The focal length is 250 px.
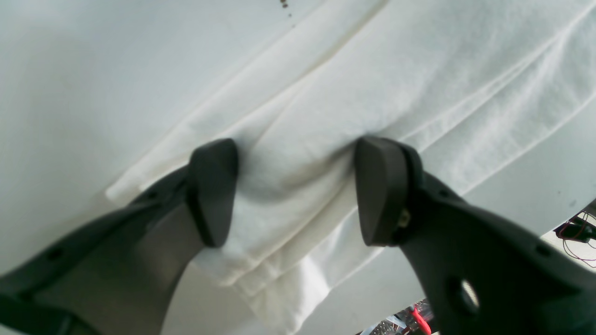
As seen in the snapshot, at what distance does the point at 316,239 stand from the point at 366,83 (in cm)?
7.6

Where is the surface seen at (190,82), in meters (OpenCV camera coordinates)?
(-0.047, -0.037, 0.106)

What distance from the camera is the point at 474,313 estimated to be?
63mm

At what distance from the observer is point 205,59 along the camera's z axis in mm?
103

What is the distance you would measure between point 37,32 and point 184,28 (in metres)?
0.056

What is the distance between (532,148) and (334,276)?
0.126m

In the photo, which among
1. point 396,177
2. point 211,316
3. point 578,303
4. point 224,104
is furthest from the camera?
point 211,316

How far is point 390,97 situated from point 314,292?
10.8 cm

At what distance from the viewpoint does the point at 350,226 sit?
12.6 centimetres

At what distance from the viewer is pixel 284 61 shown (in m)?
0.106

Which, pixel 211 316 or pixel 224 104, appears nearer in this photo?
pixel 224 104

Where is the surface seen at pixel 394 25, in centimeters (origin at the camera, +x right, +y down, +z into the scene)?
(3.8, -6.0, 10.4)

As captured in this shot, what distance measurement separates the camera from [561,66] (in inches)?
4.52

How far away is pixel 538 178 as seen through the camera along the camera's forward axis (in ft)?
0.461

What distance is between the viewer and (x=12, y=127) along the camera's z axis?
0.352 feet

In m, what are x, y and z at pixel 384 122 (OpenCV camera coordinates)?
(0.034, -0.020, 0.106)

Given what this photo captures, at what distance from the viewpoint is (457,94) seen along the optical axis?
0.340 feet

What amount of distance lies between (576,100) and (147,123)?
20.2 cm

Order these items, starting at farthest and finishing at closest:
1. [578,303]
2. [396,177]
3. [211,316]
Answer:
[211,316] → [396,177] → [578,303]

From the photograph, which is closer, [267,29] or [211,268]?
[267,29]

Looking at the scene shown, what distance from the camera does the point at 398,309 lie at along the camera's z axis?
171 millimetres

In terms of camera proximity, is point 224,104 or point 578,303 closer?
point 578,303

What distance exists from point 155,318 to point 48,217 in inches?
4.07
